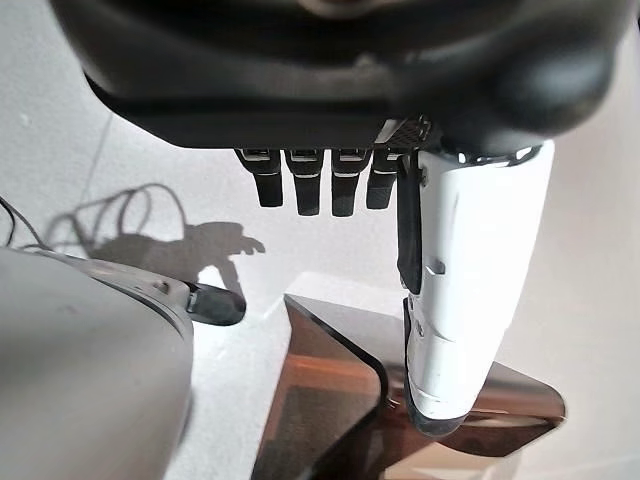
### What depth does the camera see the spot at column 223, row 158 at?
About 614mm

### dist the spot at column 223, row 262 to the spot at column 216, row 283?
About 39mm

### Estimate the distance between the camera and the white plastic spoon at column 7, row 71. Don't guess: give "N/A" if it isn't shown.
N/A

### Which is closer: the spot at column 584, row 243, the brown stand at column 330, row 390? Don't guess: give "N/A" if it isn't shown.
The brown stand at column 330, row 390

